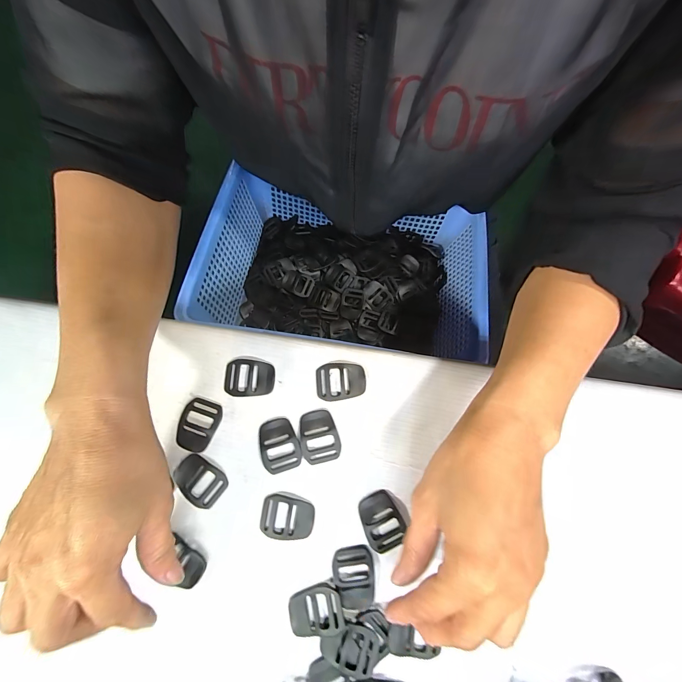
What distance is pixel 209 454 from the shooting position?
236 mm

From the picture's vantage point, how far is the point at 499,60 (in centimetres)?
15.5

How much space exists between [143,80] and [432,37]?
0.559 ft

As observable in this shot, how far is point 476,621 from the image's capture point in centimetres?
15.1

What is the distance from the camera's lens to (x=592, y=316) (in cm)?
18.7

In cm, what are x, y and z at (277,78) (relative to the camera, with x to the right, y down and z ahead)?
(-3.6, -14.8, 18.2)

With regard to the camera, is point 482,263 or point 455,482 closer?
point 455,482

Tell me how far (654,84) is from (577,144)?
58 mm

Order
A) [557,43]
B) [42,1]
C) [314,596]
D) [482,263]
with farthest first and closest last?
[482,263]
[314,596]
[42,1]
[557,43]

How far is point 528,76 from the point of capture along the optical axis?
15.7 centimetres

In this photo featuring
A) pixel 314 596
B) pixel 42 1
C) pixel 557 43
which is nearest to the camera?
pixel 557 43

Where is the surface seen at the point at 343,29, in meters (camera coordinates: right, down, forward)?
(0.001, -0.151, 0.156)

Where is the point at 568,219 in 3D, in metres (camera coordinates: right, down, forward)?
(0.157, -0.084, 0.217)

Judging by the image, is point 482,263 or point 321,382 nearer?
point 321,382

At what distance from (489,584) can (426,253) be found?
368 mm

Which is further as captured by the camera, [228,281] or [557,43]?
[228,281]

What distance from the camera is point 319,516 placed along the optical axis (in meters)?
0.228

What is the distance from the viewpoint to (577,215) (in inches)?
8.32

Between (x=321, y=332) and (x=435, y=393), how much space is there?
7.14 inches

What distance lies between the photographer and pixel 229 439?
239 mm

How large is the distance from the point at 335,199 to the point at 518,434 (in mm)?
243

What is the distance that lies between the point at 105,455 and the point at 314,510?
0.139 m

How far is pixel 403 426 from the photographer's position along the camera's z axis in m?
0.242
